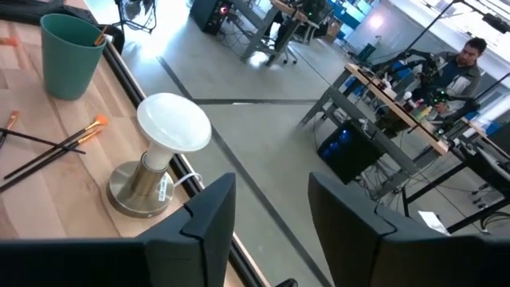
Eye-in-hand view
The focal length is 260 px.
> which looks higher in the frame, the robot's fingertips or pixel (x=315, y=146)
pixel (x=315, y=146)
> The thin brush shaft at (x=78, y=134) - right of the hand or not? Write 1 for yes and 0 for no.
0
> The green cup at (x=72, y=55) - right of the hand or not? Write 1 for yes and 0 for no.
0
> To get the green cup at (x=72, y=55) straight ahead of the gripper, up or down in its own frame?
up
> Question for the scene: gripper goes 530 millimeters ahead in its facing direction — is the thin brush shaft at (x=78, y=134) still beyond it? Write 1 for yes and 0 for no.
0
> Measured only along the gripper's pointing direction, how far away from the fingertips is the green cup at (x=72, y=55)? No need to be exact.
317 millimeters
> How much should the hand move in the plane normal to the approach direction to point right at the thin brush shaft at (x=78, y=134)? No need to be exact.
left 297 millimeters, then down 81 millimeters
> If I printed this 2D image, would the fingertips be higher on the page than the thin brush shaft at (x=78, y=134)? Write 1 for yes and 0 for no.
0
